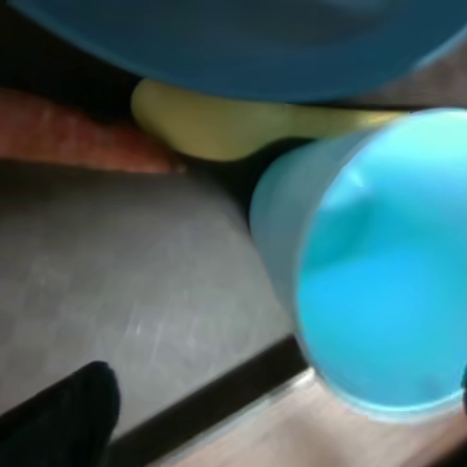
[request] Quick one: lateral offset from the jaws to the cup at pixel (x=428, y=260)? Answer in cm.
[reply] 4.9 right
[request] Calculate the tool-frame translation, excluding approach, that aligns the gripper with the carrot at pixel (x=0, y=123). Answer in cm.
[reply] 8.1 left, then 4.8 up
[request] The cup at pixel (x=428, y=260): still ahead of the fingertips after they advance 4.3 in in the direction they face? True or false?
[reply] False
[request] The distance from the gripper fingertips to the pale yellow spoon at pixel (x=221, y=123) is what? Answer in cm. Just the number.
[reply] 9.7
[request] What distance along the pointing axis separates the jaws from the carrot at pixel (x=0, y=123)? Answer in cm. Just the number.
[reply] 4.9
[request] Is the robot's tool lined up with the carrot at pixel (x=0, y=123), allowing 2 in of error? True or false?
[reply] False
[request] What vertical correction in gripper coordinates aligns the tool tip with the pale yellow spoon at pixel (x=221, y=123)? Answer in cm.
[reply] 4.1 up
